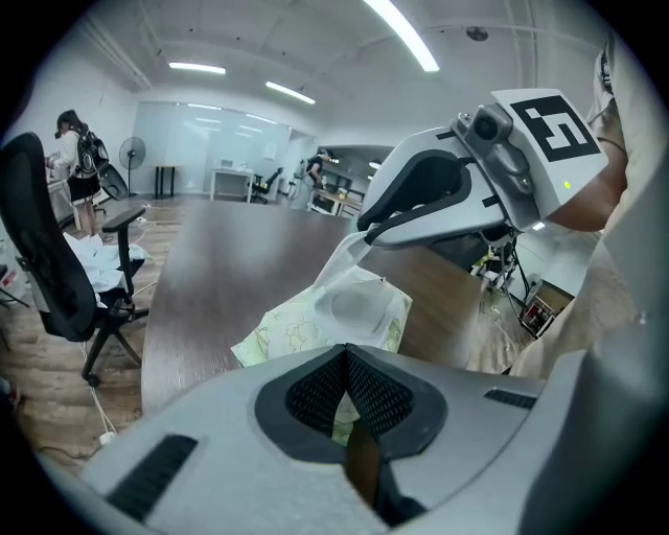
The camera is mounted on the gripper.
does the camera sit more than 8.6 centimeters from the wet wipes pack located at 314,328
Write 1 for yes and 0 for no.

1

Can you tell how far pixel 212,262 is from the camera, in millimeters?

215 millimeters

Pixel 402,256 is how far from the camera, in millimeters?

585 millimeters

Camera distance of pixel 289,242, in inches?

14.7 inches

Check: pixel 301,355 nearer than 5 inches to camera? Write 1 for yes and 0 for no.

1

